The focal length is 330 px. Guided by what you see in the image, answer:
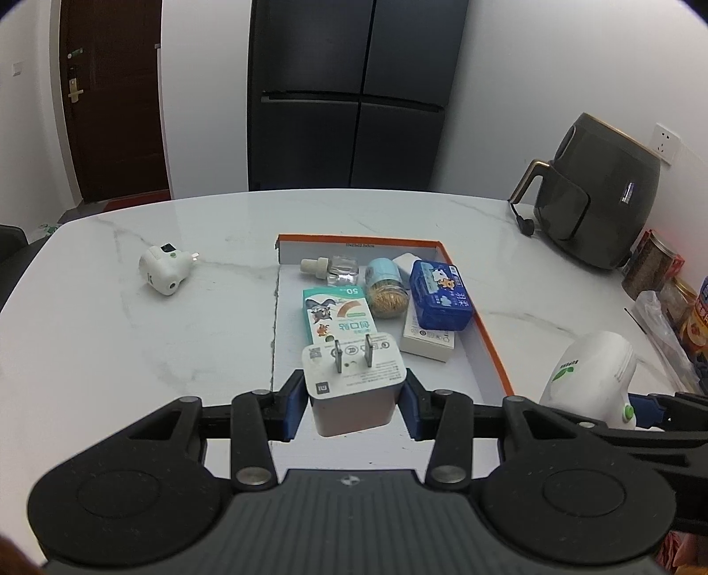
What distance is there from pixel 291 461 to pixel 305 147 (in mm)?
1302

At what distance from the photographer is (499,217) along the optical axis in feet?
2.229

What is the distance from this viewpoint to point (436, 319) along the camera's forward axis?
354 mm

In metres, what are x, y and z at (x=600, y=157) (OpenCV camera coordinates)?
(0.487, -0.287, 0.468)

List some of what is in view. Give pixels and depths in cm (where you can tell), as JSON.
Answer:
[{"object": "pale blue lid", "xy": [382, 270], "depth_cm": 40.0}, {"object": "flat white box", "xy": [427, 343], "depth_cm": 35.3}, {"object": "dark four-door refrigerator", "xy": [354, 93], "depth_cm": 116.5}, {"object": "shallow orange-rimmed cardboard tray", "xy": [492, 356], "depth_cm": 32.7}, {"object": "bronze handle", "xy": [531, 177], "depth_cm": 60.6}, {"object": "small clear glass dropper bottle", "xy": [332, 269]}]

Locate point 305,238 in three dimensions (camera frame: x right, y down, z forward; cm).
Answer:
(-6.5, -8.6, 43.4)

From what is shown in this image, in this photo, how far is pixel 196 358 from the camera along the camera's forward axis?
12.95 inches

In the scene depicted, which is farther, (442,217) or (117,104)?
(117,104)

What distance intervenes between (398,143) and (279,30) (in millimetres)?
731

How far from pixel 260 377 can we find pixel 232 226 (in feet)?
1.001

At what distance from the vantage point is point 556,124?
778mm

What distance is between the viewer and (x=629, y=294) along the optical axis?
0.543 metres

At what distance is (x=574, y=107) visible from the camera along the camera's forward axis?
2.247ft

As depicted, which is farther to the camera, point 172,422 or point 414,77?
point 414,77

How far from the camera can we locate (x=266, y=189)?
138.5 cm

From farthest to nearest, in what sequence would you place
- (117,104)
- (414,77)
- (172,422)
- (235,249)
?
(117,104), (414,77), (235,249), (172,422)

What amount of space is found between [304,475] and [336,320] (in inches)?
11.46

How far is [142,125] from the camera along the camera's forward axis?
5.270 feet
